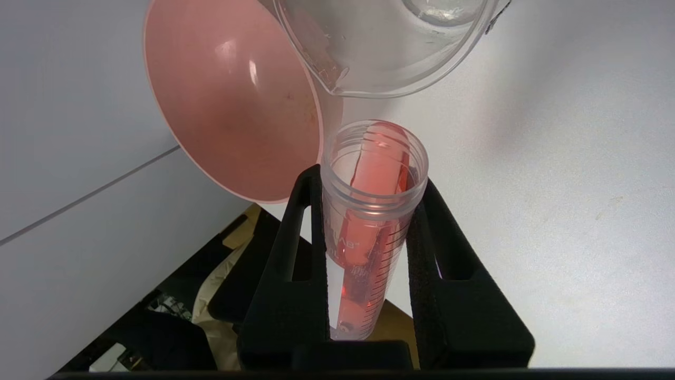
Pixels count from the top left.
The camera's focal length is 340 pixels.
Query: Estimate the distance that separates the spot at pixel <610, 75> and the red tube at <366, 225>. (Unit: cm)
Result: 16.7
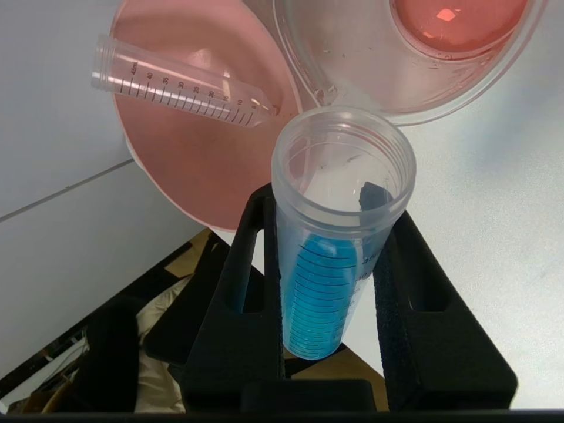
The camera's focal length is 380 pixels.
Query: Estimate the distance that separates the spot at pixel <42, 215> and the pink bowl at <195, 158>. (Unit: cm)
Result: 20.2
